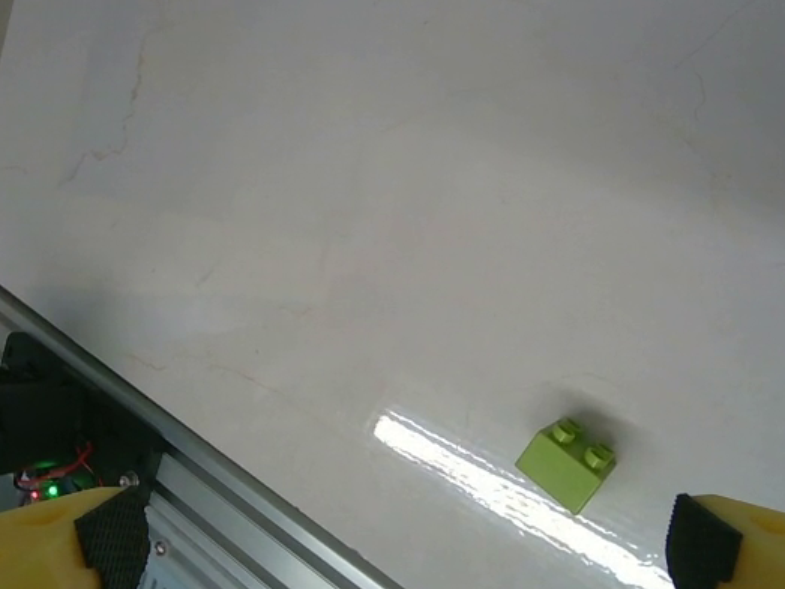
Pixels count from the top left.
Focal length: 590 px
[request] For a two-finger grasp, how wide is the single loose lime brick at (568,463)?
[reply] 31 mm
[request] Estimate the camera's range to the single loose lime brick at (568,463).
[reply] 238 mm
